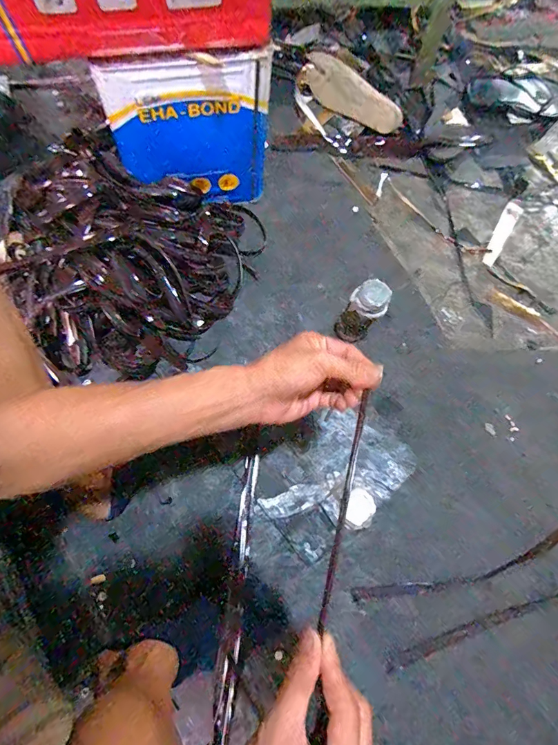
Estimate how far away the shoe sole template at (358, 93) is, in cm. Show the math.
Endpoints: (307, 55), (400, 127)
Physical size ≈ 25.5 cm
Size in the image = sqrt((400 - 307)^2 + (127 - 55)^2) = 118 px
Focal length ≈ 390 px
Distance from the camera = focal length * physical size / size in the image = 390 * 25.5 / 118 = 84.3 cm
